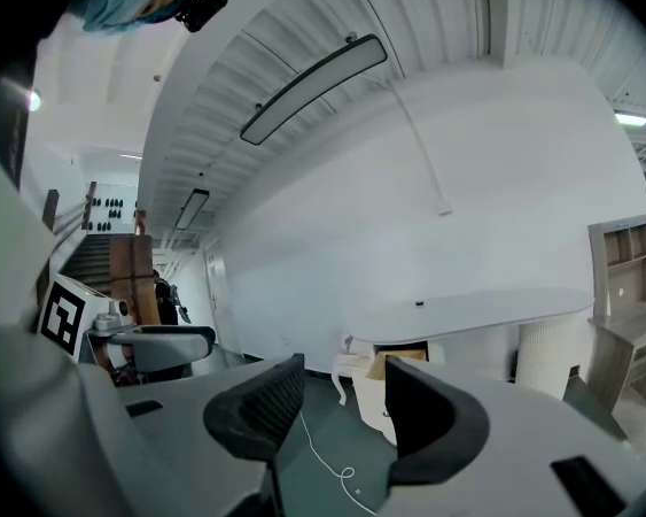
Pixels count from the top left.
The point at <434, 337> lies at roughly 503mm from the camera.
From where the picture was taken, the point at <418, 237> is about 1044mm away.
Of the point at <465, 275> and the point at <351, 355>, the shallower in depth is the point at <465, 275>.
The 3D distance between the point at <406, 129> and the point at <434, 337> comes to 1411mm.
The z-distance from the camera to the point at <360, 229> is 1298mm.
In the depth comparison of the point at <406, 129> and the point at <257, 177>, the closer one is the point at <406, 129>.
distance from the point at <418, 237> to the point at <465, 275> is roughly 389mm
